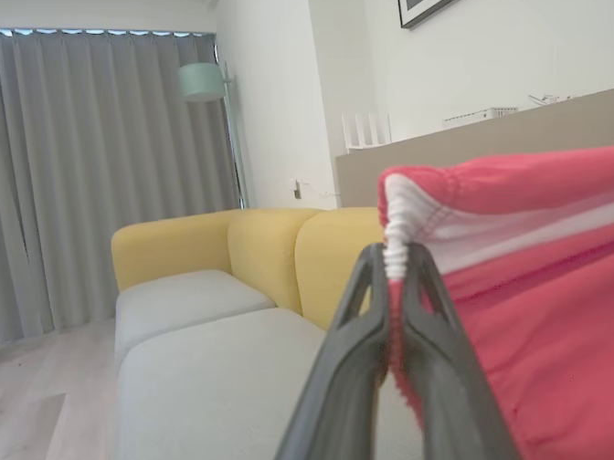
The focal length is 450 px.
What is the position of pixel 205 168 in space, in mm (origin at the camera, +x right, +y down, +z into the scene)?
(-794, -498, 3775)

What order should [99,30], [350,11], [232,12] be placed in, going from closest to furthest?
[350,11] → [232,12] → [99,30]

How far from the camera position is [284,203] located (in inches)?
106.99

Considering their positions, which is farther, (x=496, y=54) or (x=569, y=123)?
(x=496, y=54)

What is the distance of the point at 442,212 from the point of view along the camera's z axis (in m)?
0.107

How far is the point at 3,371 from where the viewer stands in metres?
2.681

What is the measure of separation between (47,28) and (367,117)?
2.581m

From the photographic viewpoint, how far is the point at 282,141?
2.593 metres

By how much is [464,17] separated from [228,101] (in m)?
2.488

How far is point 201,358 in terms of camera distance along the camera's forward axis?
124.8cm

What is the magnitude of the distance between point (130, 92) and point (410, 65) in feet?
8.245

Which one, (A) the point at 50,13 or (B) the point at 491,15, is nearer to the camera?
(B) the point at 491,15

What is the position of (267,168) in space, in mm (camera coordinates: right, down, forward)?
(-244, -398, 2960)

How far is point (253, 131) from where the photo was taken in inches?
122.78

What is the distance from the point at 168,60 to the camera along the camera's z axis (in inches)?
144.68

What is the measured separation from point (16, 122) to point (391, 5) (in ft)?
9.028

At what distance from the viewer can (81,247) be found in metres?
3.508

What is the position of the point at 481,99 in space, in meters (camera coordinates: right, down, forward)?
(0.588, -0.447, 1.427)

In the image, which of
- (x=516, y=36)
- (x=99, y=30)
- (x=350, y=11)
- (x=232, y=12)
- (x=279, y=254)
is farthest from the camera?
(x=99, y=30)

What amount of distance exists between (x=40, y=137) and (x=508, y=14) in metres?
3.229

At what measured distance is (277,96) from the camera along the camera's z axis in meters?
2.559

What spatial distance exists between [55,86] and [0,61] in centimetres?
33.5
